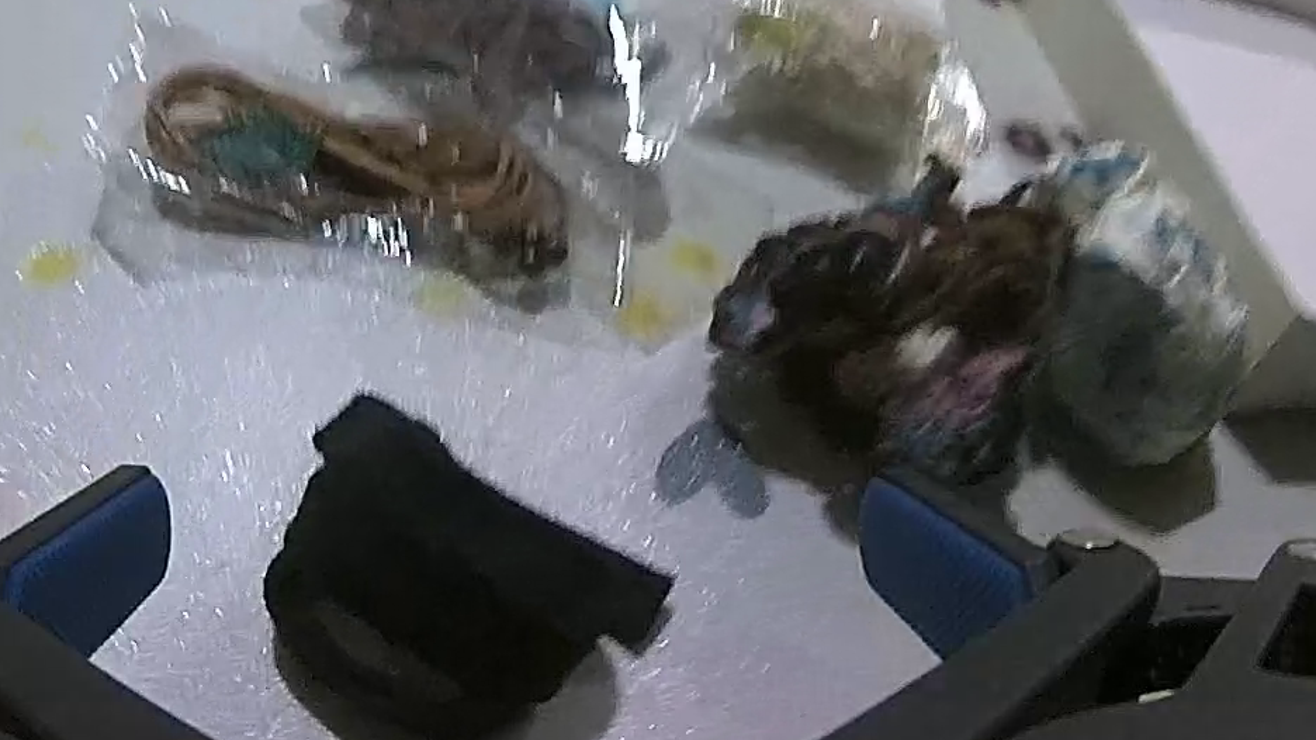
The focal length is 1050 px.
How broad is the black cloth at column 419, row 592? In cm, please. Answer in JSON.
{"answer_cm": 6.4}
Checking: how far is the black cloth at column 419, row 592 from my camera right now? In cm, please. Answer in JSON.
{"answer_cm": 19.2}
